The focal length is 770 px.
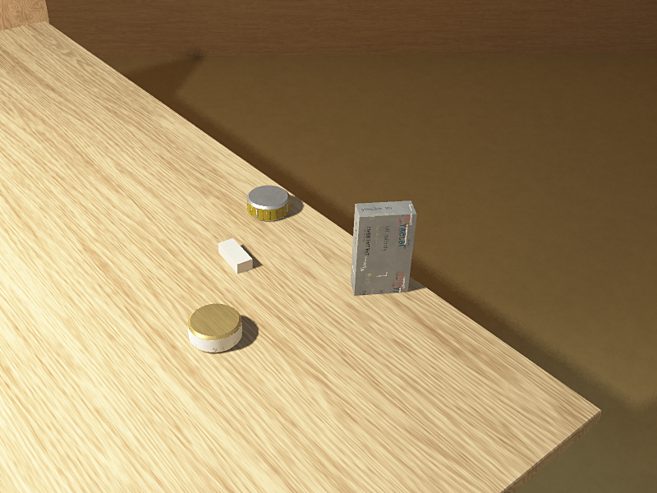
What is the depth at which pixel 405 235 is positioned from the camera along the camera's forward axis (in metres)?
1.268

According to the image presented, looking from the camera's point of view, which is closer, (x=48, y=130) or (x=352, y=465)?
(x=352, y=465)

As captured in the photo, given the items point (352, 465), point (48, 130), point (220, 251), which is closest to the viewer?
point (352, 465)

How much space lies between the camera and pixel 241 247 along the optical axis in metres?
1.397

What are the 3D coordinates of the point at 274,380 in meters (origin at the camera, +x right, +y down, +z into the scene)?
(-0.081, 0.203, 1.165)

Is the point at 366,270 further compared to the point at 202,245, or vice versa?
the point at 202,245

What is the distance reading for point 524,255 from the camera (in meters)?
2.614

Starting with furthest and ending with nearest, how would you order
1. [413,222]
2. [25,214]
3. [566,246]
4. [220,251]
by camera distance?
[566,246], [25,214], [220,251], [413,222]

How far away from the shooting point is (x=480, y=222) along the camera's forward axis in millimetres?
2770

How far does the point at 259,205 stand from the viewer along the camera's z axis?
4.878 feet

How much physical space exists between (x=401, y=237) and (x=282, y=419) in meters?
0.361

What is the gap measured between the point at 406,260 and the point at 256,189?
1.259 ft

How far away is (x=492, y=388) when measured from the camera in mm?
1166

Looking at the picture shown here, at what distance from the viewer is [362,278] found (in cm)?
131.1

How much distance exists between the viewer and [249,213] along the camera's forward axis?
1513 mm

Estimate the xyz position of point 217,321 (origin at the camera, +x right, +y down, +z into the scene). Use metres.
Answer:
(-0.175, 0.119, 1.216)

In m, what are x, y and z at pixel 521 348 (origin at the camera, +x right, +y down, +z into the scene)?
(0.562, 0.298, 2.248)

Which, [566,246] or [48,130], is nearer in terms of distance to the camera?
[48,130]

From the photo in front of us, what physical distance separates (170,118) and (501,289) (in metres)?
1.206

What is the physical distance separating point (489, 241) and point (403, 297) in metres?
1.412

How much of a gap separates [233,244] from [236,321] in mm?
225

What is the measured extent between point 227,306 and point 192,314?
0.056 meters

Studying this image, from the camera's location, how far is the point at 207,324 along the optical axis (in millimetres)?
1210
